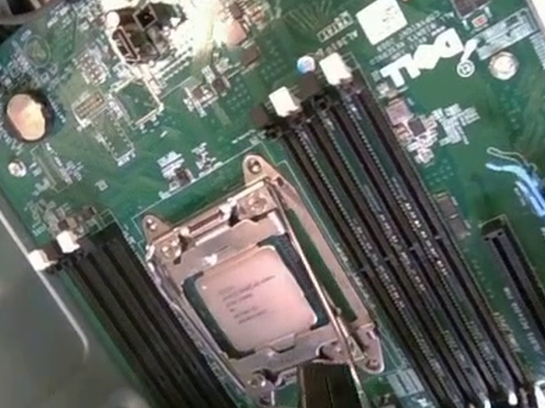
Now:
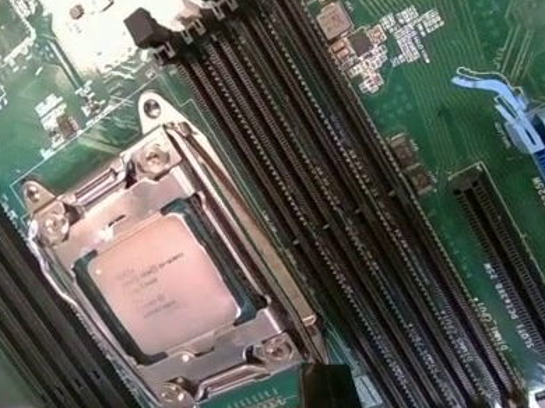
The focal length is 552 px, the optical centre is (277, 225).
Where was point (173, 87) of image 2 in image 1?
[272, 151]
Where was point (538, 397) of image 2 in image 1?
[542, 387]
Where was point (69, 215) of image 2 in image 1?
[182, 244]
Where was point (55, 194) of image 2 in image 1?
[170, 227]
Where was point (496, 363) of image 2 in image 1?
[511, 361]
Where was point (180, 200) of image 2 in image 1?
[274, 236]
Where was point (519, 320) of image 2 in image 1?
[529, 330]
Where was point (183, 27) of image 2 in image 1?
[288, 114]
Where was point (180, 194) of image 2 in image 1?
[274, 232]
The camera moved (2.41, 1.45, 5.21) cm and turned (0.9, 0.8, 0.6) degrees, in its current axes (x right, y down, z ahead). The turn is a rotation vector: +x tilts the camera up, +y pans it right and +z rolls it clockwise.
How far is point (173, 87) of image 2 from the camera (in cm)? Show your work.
Match in image 1: (272, 151)
Lens distortion: small
Corrected for the turn = (272, 151) rotated by (-0.9, -0.8, -0.6) degrees = (264, 160)
Disparity in x = 264 - 173 = 91 px
Pixels from centre = 264 - 277 = -13 px
Depth = (focal length * move right - pixels from centre * move ahead) / disparity = (552 * 2.41 - (-13) * 5.21) / 91 = (1330.32 - (-67.73)) / 91 = 1398.05 / 91 = 15.4 cm
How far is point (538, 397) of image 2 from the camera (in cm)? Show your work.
Match in image 1: (542, 387)
Lens distortion: small
Corrected for the turn = (542, 387) rotated by (-0.9, -0.8, -0.6) degrees = (536, 393)
Disparity in y = 393 - 397 = -4 px, too small to triangulate
Estimated depth: about 15.4 cm
